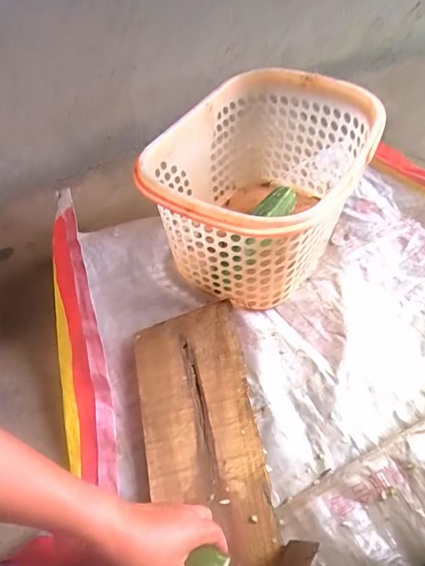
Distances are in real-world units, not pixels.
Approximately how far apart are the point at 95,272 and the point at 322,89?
53.2cm

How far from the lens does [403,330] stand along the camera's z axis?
64.1cm

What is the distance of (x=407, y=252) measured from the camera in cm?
73.6

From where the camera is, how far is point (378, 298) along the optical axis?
2.236 feet

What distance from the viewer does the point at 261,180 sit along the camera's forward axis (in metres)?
0.901

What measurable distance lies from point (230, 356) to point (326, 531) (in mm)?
250

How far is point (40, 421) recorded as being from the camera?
23.15 inches

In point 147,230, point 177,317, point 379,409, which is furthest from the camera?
point 147,230

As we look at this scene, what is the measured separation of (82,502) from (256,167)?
75.4cm

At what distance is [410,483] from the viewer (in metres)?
0.503

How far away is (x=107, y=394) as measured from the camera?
1.862 feet

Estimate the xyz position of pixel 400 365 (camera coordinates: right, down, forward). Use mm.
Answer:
(280, 123, 603)

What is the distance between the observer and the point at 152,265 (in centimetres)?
75.4

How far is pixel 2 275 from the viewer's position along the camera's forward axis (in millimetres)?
786

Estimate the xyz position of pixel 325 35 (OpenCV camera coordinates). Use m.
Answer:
(0.294, -0.644, 1.055)

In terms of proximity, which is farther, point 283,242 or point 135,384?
point 135,384

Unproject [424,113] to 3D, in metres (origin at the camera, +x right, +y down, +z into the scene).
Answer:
(0.670, -0.535, 1.280)

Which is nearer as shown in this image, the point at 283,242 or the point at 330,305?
the point at 283,242

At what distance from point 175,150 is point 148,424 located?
1.435 ft

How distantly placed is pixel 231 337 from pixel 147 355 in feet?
0.434

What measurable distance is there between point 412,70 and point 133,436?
1248 millimetres

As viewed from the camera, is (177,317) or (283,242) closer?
(283,242)

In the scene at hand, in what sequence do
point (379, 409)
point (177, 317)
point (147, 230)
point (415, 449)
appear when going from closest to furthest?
1. point (415, 449)
2. point (379, 409)
3. point (177, 317)
4. point (147, 230)
